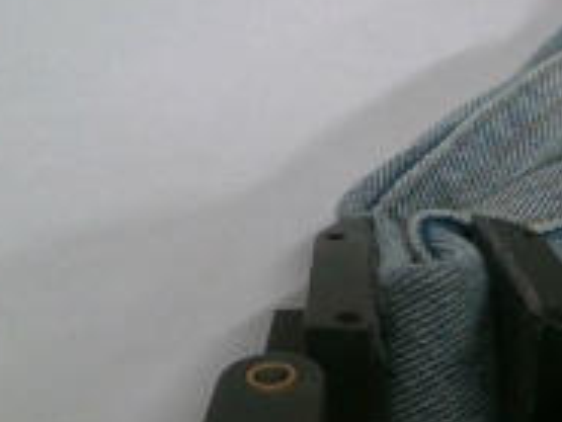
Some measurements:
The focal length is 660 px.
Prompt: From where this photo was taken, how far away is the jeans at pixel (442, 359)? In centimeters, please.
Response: Roughly 8.9 cm from the viewpoint.

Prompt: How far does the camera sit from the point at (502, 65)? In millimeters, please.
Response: Roughly 156 mm.

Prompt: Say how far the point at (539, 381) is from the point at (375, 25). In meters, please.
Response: My estimate is 0.095 m.

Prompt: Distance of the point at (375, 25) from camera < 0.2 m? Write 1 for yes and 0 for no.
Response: 1

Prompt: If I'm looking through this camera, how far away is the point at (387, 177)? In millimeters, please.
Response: 114 mm, roughly.

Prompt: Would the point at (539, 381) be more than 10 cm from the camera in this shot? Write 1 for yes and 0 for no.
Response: 0

